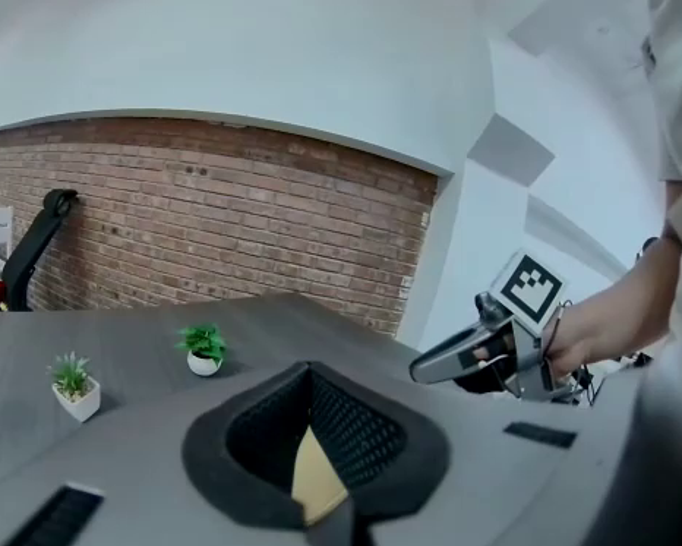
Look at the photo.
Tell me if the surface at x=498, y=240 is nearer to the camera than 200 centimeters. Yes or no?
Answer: Yes
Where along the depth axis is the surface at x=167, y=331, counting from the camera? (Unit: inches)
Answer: 16.1
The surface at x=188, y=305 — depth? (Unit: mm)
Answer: 557
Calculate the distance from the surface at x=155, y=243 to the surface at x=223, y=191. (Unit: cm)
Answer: 42.6
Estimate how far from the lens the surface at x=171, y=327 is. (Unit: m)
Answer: 0.431
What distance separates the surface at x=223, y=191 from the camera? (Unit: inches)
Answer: 32.6
